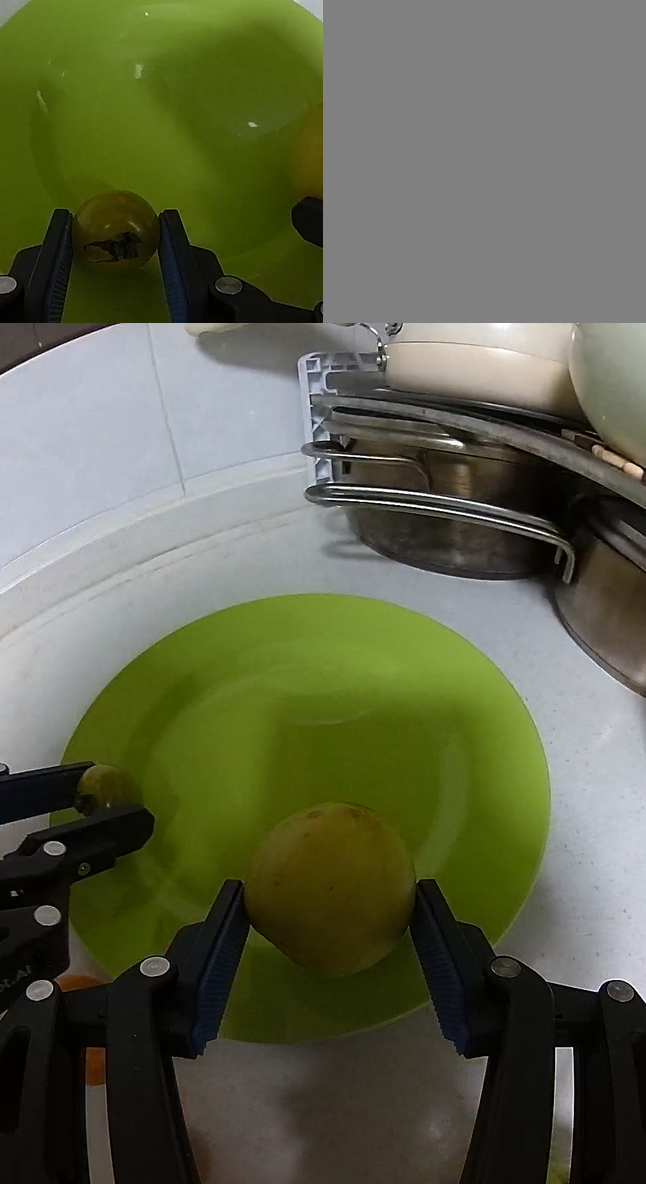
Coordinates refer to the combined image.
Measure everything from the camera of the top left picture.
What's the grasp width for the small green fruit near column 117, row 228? 2.7 centimeters
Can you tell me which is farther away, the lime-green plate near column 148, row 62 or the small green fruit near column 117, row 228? the lime-green plate
